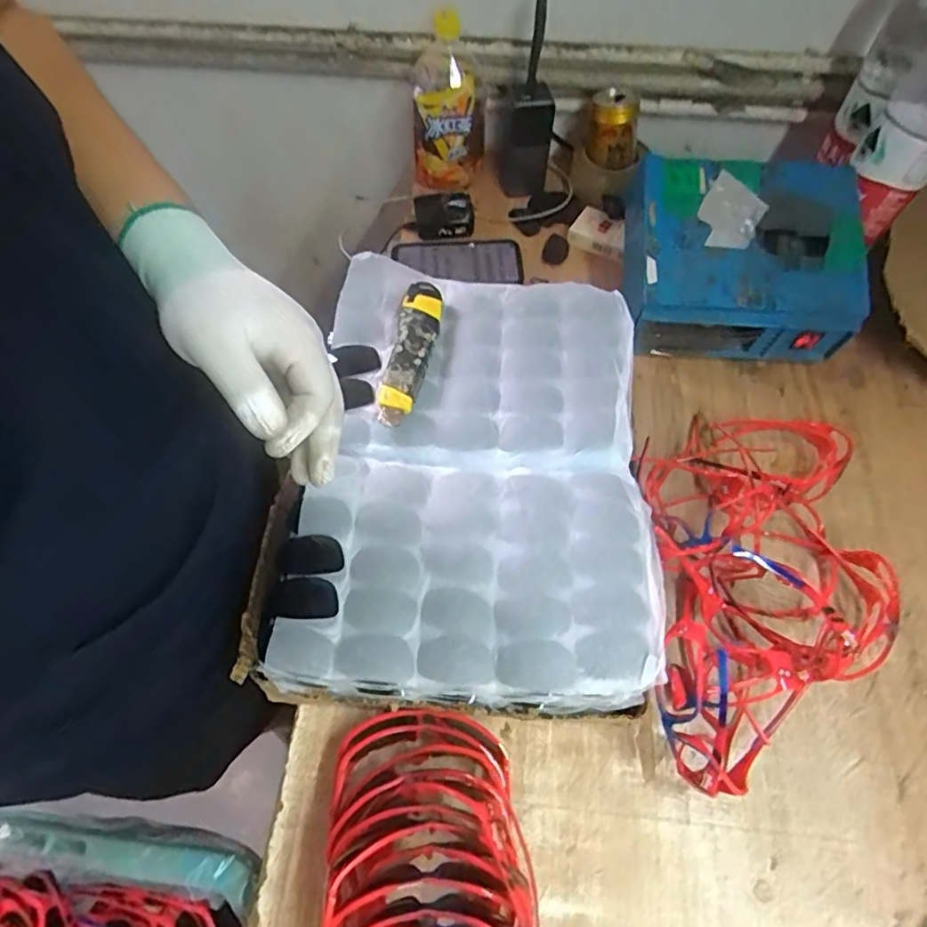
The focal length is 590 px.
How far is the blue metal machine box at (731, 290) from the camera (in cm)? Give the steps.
Edges: (622, 257), (867, 257)
Real size ≈ 27.4 cm
Size in pixels = 867 − 622 = 245 px
Depth = focal length × real size ÷ size in pixels = 590 × 27.4 ÷ 245 = 66.0 cm
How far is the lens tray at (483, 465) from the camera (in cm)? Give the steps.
Edges: (372, 253), (372, 699)
Real size ≈ 37.5 cm
Size in pixels = 699 − 253 = 446 px
Depth = focal length × real size ÷ size in pixels = 590 × 37.5 ÷ 446 = 49.6 cm
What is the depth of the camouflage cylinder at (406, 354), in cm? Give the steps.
Edges: (429, 282), (389, 425)
Real size ≈ 13.6 cm
Size in pixels = √((429 − 389)² + (425 − 282)²) = 148 px
Depth = focal length × real size ÷ size in pixels = 590 × 13.6 ÷ 148 = 54.2 cm
